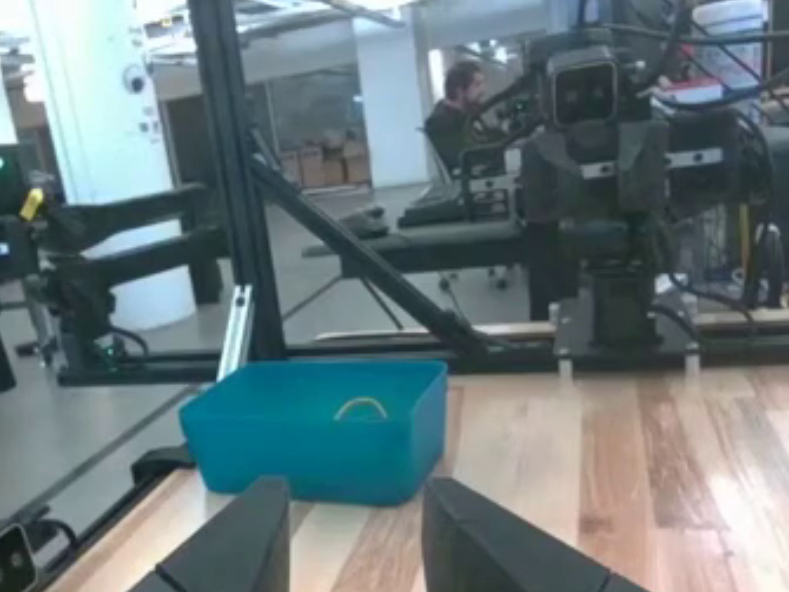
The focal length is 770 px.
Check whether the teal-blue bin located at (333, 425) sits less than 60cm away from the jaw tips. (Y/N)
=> Y
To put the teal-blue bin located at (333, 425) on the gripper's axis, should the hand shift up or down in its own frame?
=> down
